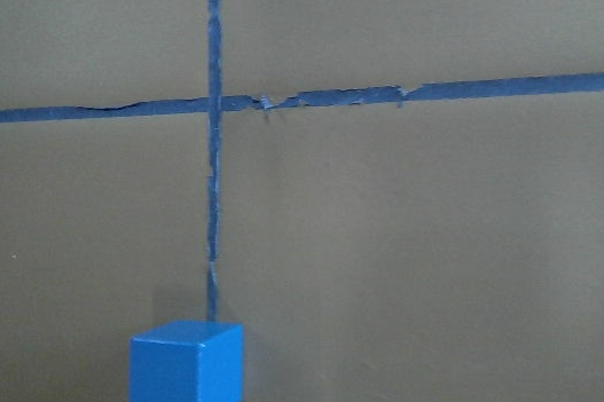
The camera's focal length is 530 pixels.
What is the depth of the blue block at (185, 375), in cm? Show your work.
Actual span ~ 6.7 cm
Opposite edges: (130, 375), (242, 375)
Span in pixels = 242 - 130 = 112 px
Distance = focal length * actual span / span in pixels = 530 * 6.7 / 112 = 31.7 cm
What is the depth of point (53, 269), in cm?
38.4
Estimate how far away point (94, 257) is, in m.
0.38
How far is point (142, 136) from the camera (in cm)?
36.6
